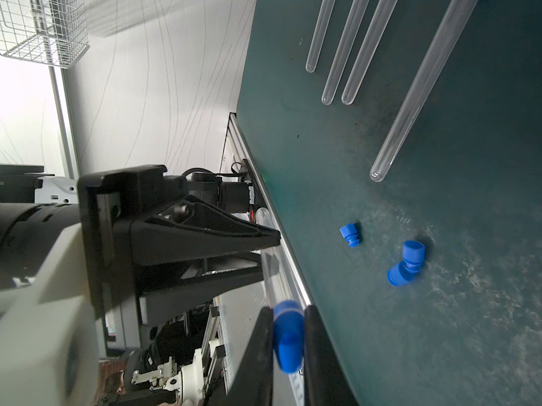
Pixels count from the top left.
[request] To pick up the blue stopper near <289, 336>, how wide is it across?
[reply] 1 cm.
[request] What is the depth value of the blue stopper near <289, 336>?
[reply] 8 cm.
